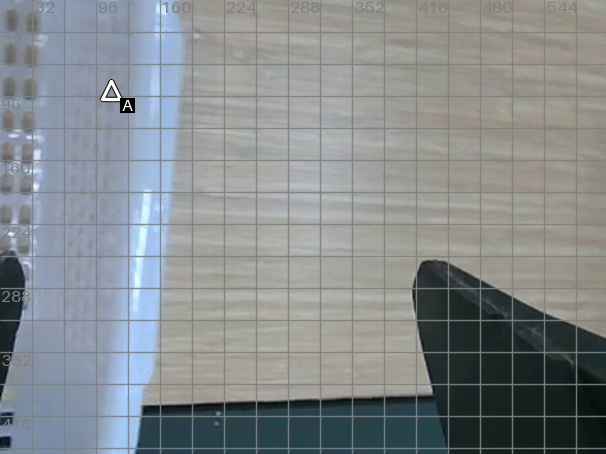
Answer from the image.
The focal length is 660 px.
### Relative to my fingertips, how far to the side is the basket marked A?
left 4.4 centimeters

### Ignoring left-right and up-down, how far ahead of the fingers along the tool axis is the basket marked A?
11.1 centimeters

